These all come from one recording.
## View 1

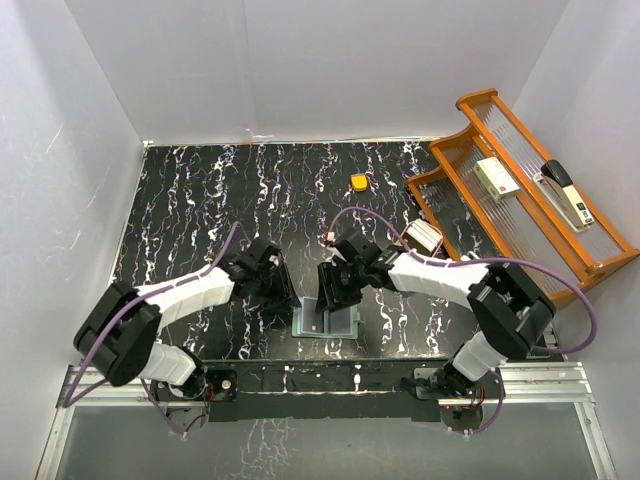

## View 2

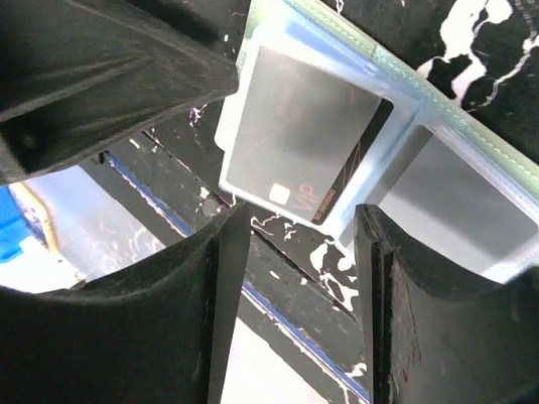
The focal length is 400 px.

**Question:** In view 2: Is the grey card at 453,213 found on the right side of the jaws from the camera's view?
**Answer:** Yes

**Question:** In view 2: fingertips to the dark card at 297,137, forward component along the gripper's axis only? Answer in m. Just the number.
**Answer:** 0.037

